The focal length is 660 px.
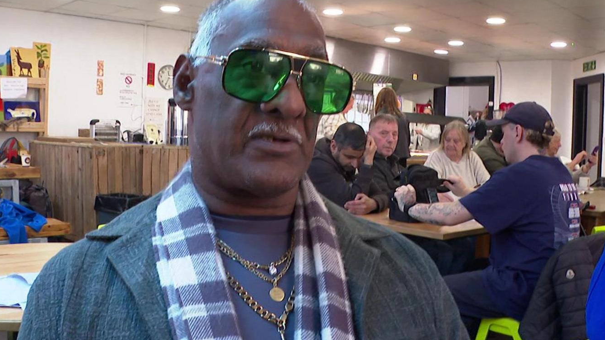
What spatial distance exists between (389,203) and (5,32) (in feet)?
19.4

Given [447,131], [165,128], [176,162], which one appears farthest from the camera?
[165,128]

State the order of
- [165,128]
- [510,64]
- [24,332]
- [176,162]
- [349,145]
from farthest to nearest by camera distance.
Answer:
[510,64], [165,128], [176,162], [349,145], [24,332]

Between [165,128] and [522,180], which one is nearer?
[522,180]

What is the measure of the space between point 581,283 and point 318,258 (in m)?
1.93

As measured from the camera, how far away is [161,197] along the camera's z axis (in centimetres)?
102

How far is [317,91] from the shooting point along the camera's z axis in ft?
3.11

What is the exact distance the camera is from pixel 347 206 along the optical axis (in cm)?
412

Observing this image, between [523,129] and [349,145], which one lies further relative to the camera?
[349,145]

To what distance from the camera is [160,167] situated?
21.0 ft

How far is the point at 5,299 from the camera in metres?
2.06

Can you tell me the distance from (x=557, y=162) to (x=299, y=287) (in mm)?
2520

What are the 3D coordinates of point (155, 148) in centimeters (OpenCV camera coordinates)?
(-141, -20, 635)

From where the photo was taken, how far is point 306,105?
93cm

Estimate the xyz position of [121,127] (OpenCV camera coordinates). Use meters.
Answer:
(-2.45, -0.57, 8.98)

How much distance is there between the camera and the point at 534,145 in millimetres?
3291

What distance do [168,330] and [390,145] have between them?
3.93 metres

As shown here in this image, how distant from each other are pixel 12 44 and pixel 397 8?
457 cm

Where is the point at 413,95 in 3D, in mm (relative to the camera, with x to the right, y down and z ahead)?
(2269, -1526, 13442)

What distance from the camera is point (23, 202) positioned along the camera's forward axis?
20.5 ft

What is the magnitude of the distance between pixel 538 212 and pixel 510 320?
0.51m

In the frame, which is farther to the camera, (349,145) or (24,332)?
(349,145)

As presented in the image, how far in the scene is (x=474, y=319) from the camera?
3.11 m
